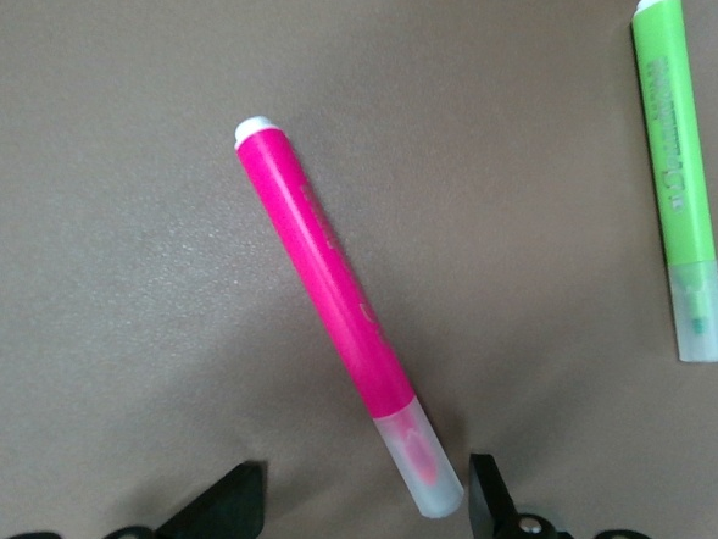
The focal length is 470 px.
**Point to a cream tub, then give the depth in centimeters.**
I can't tell, because I don't see any cream tub.

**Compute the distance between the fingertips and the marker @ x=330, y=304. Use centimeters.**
6.7 centimetres.

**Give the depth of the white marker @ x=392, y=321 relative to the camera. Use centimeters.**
The camera can't see the white marker from here.

